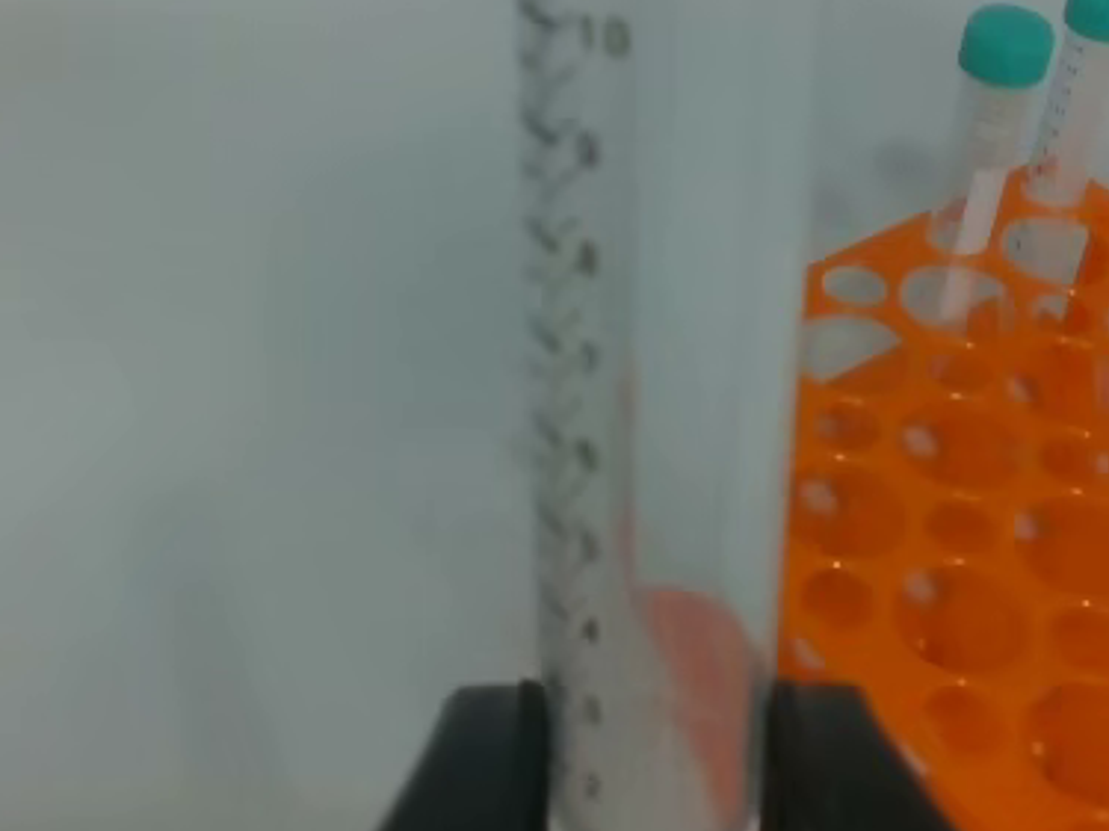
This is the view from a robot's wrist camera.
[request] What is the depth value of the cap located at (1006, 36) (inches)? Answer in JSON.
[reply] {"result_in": 17.1}
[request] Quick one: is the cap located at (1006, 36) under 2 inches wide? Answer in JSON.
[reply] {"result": true}
